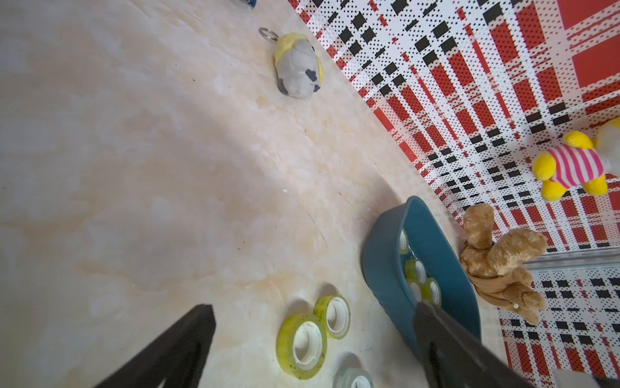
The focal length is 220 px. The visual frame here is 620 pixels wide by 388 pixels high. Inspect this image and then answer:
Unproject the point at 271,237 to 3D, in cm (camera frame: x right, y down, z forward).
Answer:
(-4.3, 4.4, 22.7)

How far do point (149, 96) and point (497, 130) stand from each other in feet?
2.122

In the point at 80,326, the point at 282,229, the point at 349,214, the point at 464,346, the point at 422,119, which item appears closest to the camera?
the point at 464,346

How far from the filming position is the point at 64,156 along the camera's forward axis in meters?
0.143

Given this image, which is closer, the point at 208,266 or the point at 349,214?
the point at 208,266

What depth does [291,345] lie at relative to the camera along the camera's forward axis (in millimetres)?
190

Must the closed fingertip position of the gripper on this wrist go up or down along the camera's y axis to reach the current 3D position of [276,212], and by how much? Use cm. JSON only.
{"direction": "up", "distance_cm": 2.9}

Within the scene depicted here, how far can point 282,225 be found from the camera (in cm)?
24.1

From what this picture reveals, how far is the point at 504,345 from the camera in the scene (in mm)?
625

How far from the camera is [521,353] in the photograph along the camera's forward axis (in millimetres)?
649

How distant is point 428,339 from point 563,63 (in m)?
0.555

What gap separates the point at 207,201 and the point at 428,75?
19.31 inches

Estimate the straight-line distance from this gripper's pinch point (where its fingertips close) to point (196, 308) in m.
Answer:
0.048

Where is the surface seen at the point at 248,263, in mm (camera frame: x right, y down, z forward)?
(-59, 63, 203)

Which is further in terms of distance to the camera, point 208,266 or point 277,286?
point 277,286

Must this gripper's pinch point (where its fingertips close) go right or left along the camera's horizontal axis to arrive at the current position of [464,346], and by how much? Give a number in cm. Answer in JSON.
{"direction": "right", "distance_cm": 4.8}

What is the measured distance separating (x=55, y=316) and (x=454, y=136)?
676 millimetres

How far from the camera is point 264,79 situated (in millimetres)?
291

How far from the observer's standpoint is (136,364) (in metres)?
0.061

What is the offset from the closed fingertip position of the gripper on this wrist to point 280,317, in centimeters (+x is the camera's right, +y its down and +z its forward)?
(-3.1, 6.3, 11.3)

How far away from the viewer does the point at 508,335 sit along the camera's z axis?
2.258 ft

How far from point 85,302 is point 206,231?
79 mm

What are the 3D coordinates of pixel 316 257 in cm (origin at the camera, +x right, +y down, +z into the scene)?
(0.6, 7.4, 26.1)

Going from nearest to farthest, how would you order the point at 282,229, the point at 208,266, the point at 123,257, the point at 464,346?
the point at 464,346, the point at 123,257, the point at 208,266, the point at 282,229

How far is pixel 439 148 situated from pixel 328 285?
19.40 inches

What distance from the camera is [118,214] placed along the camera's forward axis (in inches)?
5.99
